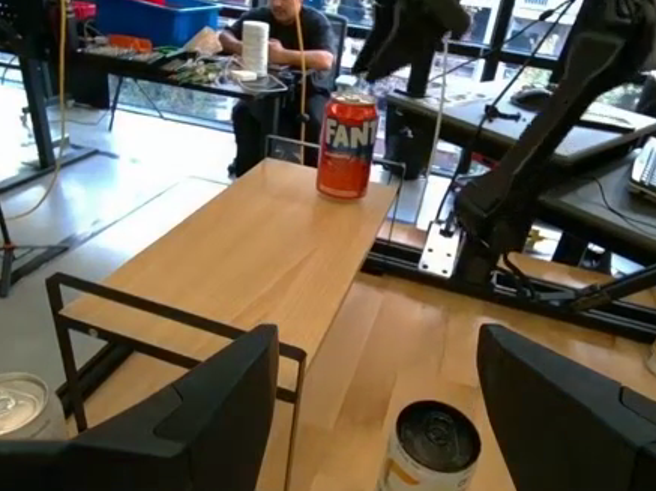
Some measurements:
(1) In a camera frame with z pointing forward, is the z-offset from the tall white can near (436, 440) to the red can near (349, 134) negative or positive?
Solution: positive
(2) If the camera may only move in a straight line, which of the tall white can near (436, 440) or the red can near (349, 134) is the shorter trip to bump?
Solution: the tall white can
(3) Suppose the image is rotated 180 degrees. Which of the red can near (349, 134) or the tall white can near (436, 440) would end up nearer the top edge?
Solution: the tall white can
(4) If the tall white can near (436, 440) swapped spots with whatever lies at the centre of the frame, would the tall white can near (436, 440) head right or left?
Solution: left
